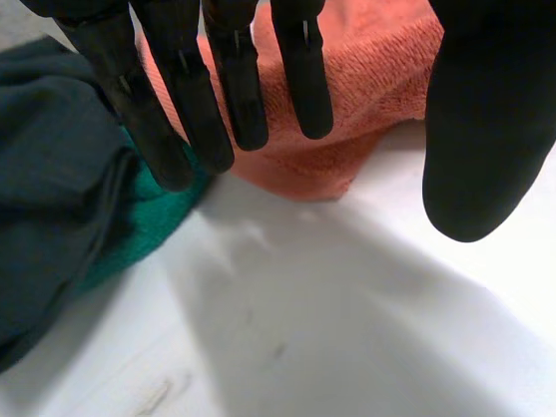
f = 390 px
How far is the spot at pixel (170,266) from where the picture was taken, in cm? No need to be exact. Don't use digits.

Twenty-two centimetres

how far away is the spot at pixel (242,374) from the camera in this shot
I need it in cm. No need to be exact. Don't use digits.

Seventeen centimetres

Tell me how far into the scene the spot at pixel (176,328) sits, measured from the camera. I need it in cm. No need to be exact. Don't use digits.

Nineteen centimetres

What distance is there between the spot at pixel (262,414) and the spot at pixel (176,328), in cm? No need to be exact. Don't use digits.

Six centimetres

the depth at the spot at pixel (277,243), in cm? No need to be exact. Don't use digits.

Twenty centimetres

What's farther from the viewpoint: the spot at pixel (262,414) or the spot at pixel (363,161)?

The spot at pixel (363,161)

How far does the spot at pixel (65,296) lie from the point of view of this shot, in cm? No need to be exact. Don't use digits.

Twenty centimetres

distance from the spot at pixel (65,296) to the spot at pixel (277,243), in cm? No need to be exact. Don't use digits.

Eleven centimetres

